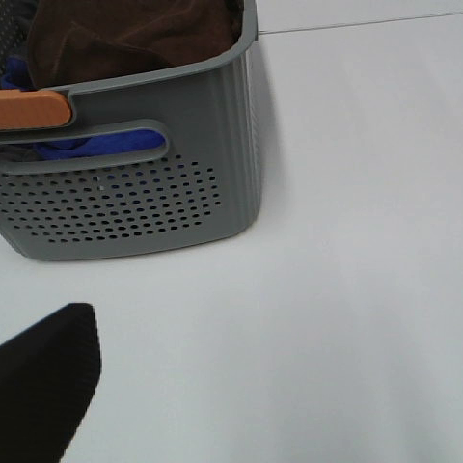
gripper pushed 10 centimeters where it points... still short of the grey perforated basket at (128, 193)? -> Yes
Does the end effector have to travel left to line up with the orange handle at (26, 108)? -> Yes
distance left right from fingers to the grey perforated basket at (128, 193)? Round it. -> Left: 12 centimeters
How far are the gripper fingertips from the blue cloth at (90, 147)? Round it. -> ~27 centimeters
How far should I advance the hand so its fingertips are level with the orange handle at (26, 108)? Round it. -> ~19 centimeters
